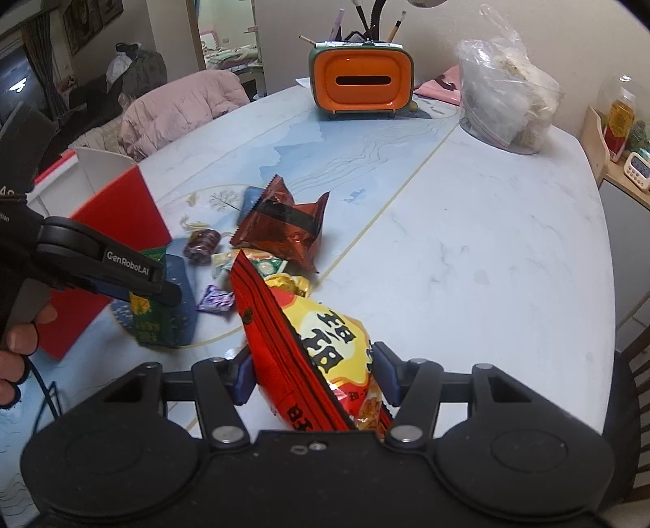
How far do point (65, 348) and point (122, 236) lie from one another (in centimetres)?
14.2

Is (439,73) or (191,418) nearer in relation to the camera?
(191,418)

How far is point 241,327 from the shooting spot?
25.1cm

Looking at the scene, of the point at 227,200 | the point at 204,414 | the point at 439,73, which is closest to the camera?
the point at 204,414

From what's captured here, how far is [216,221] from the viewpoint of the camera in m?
0.346

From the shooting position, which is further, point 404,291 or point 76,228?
point 404,291

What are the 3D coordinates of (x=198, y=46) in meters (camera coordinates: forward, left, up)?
(1.578, 0.870, 1.659)

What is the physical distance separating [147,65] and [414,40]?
5.505ft

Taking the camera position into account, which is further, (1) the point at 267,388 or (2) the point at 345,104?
(2) the point at 345,104

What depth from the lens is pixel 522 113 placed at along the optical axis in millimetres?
377

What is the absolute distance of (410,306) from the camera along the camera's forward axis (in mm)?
253

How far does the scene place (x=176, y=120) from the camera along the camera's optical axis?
2.819ft

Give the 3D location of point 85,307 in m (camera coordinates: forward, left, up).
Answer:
(0.250, 0.248, -0.033)

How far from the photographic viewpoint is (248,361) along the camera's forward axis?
11.3 cm

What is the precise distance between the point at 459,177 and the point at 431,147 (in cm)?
9.1

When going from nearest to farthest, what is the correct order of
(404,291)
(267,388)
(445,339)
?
(267,388) < (445,339) < (404,291)

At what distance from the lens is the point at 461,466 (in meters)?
0.044

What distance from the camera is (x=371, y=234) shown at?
0.313 metres

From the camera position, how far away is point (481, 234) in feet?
1.000

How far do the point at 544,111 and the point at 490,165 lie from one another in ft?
0.566

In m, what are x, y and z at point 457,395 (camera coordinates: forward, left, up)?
(0.084, -0.044, -0.038)

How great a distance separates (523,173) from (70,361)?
669 millimetres

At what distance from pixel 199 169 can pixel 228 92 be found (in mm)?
748
